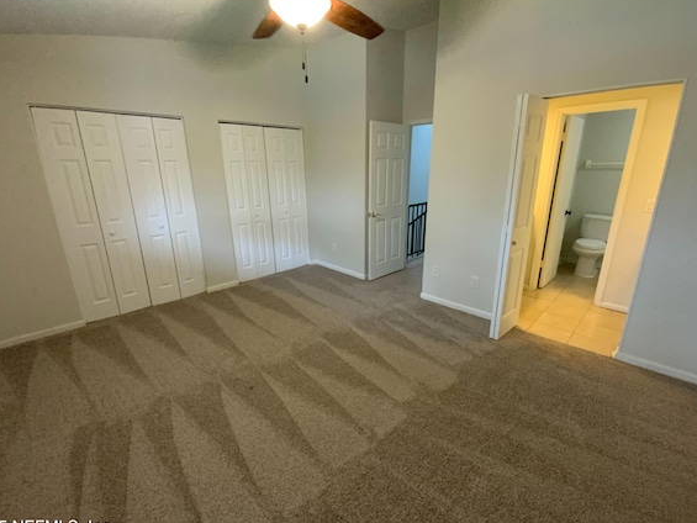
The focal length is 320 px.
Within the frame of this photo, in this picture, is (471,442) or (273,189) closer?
(471,442)

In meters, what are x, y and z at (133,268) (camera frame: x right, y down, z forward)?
(-2.24, 0.07, 3.32)

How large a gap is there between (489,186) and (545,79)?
0.88 meters

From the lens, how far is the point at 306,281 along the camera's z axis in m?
4.13

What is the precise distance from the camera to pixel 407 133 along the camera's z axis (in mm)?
4073

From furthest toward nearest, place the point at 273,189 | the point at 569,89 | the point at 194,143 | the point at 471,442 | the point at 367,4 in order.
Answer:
the point at 273,189 → the point at 194,143 → the point at 367,4 → the point at 569,89 → the point at 471,442

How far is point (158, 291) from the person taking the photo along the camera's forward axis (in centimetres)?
352

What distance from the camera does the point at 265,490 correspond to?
1531 millimetres

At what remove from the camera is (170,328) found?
3.02 meters

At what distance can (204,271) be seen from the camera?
382 cm

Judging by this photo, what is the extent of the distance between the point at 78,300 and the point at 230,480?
2576 millimetres

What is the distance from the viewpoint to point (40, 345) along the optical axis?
276 centimetres

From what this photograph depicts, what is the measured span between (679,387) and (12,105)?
17.6 ft

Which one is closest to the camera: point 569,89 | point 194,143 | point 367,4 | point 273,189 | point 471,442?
point 471,442

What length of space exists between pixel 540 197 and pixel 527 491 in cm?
313

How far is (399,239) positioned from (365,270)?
0.71 m

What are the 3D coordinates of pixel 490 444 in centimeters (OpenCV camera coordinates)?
(78, 100, 174)

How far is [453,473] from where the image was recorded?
1587mm

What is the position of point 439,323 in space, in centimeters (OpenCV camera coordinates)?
(88, 59, 303)

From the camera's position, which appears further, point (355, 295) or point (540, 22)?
point (355, 295)

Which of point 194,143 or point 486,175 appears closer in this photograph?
point 486,175

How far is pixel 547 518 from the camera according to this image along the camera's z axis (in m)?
1.38

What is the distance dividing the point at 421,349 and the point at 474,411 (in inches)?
27.6
